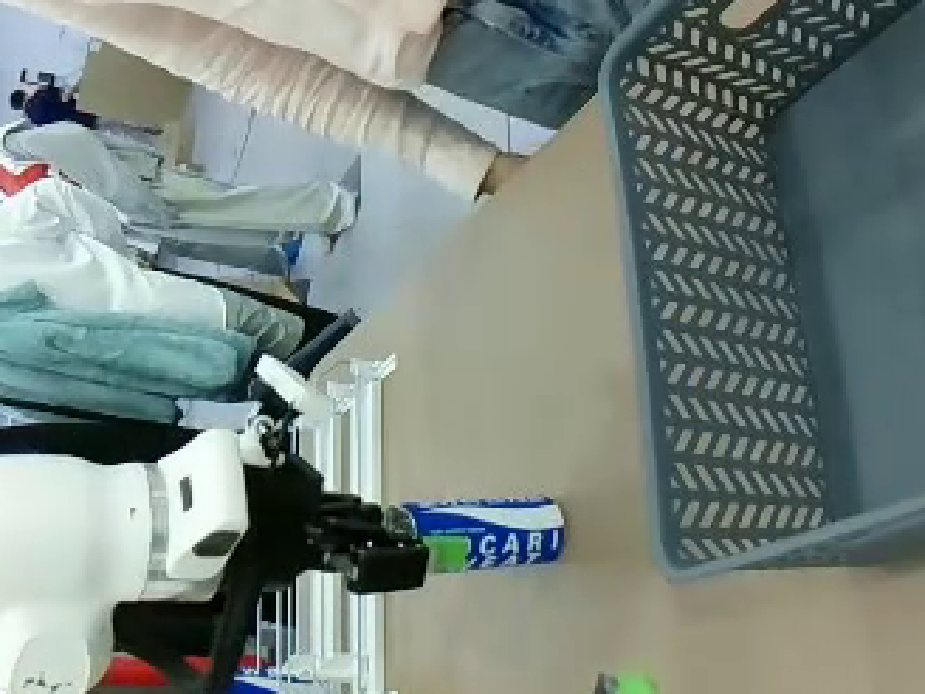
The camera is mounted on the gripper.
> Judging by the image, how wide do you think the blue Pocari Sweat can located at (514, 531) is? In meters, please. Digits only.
0.051
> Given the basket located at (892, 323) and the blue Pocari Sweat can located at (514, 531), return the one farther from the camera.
blue Pocari Sweat can
